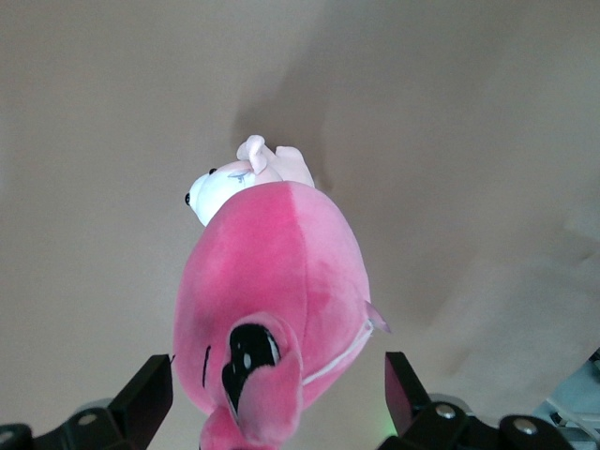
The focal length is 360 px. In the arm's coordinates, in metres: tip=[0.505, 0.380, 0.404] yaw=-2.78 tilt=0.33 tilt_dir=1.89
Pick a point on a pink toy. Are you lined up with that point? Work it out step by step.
Pink toy: at (276, 316)
Spot straight below the gripper: (295, 149)
Error right in the picture: about 0.001 m
Error up in the picture: about 0.034 m (measured in the arm's xy plane; from this camera angle, the point appears below the landing spot)
Picture right, in the arm's axes = (cos(yaw), sin(yaw)) = (cos(-2.78), sin(-2.78)) = (-0.935, -0.354)
Picture up, in the arm's axes = (-sin(yaw), cos(yaw)) = (0.354, -0.935)
Move = error right * picture right + error up * picture up = 0.001 * (-0.935, -0.354) + 0.034 * (0.354, -0.935) = (0.011, -0.032) m
Target = tip + move = (0.505, 0.380) + (0.011, -0.032) = (0.516, 0.348) m
Length of the move = sqrt(0.011^2 + (-0.032)^2) = 0.034 m
Lined up (within 0.02 m)? 0.034 >= 0.02, so no
